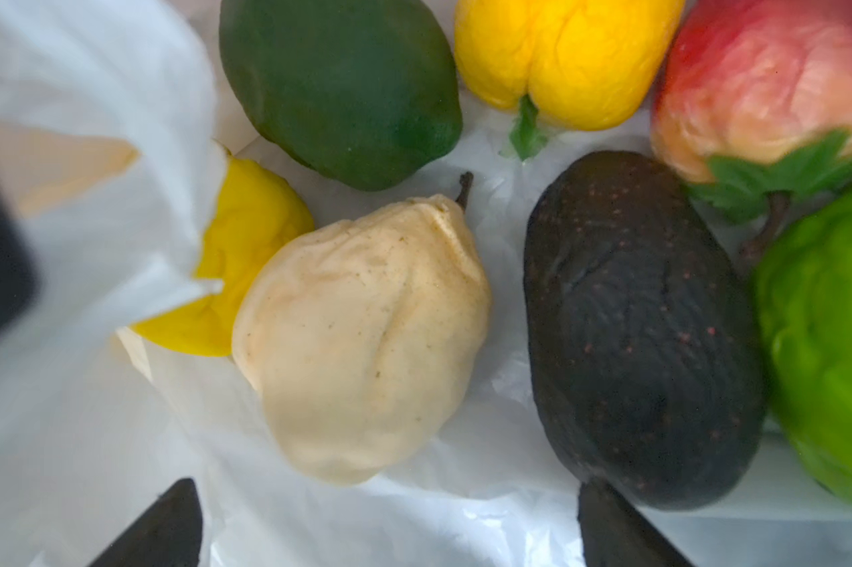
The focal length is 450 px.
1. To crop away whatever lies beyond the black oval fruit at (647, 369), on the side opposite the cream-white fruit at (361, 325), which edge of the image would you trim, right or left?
right
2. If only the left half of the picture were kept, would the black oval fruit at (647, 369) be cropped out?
yes
